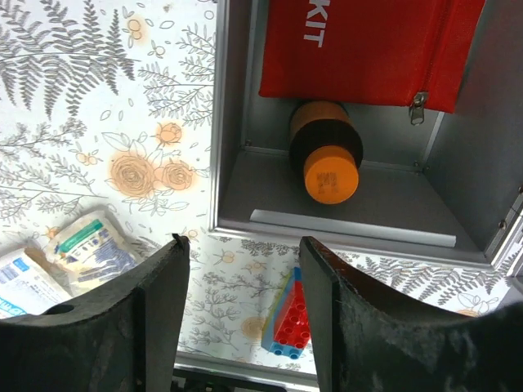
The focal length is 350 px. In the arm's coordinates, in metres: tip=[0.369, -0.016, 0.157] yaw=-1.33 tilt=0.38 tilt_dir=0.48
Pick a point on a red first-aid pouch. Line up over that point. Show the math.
Red first-aid pouch: pixel (373, 52)
Spot straight below the gripper: (264, 130)
Offset right in the image: about 0.072 m
Offset up in the image: about 0.062 m
Image right, in the arm's axes = (cos(yaw), sin(yaw)) = (cos(-1.33), sin(-1.33)) = (0.238, -0.971)
Image up, in the arm's axes = (-sin(yaw), cos(yaw)) = (0.971, 0.238)
Move = offset right * image right + offset up * image up = 0.072 * (0.238, -0.971) + 0.062 * (0.971, 0.238) = (0.077, -0.055) m
New position = tip + move = (0.369, -0.016) + (0.077, -0.055) = (0.446, -0.071) m
Distance to move = sqrt(0.077^2 + (-0.055)^2) = 0.095 m
Lined up already (within 0.02 m)? 0.095 >= 0.02, so no
